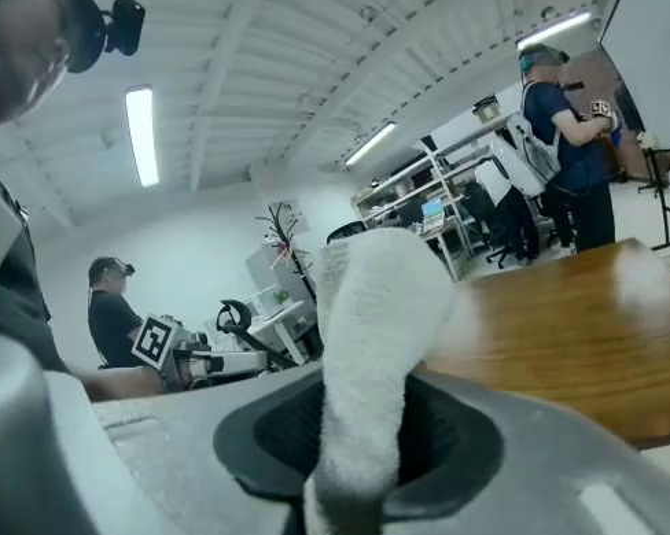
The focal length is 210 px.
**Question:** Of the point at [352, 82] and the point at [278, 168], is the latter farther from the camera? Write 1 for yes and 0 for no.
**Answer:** 1

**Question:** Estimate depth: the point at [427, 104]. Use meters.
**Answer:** ~2.81 m.

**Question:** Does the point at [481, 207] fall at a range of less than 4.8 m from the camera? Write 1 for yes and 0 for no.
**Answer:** 1

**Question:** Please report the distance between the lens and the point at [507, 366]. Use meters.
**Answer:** ~0.28 m.

